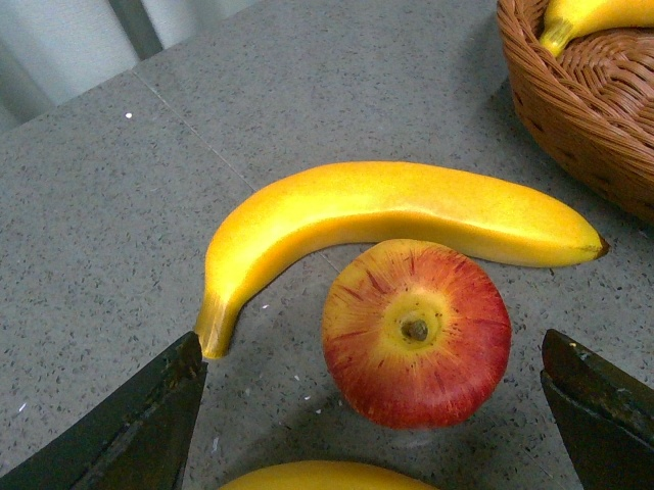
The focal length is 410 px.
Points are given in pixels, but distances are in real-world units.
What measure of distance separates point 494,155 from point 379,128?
2.85 inches

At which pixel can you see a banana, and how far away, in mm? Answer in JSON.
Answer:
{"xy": [399, 208], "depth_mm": 185}

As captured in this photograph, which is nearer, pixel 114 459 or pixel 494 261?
pixel 114 459

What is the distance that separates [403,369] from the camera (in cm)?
12.6

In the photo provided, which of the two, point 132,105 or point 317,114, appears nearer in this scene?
point 317,114

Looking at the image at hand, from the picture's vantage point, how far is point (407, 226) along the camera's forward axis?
0.188 metres

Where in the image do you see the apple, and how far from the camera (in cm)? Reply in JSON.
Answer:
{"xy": [417, 333], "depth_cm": 13.0}

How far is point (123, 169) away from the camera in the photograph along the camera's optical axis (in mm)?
267

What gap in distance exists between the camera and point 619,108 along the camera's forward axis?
229 mm

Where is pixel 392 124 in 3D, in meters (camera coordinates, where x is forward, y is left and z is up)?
(0.264, -0.043, 0.083)

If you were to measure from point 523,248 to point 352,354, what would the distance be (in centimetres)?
10.1

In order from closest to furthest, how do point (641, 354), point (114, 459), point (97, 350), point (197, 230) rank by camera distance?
point (114, 459) → point (641, 354) → point (97, 350) → point (197, 230)

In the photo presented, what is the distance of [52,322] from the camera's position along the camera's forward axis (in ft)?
0.694

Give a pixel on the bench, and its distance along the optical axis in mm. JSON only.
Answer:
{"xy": [152, 204], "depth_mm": 249}

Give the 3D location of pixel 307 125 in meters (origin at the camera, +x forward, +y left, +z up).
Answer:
(0.271, 0.013, 0.084)

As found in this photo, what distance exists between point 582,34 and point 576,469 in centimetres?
24.9

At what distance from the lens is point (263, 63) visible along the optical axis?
31.4 cm

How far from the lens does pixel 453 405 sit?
0.400 feet

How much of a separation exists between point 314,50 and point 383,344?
0.263 m

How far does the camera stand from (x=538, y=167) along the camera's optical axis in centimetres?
23.5
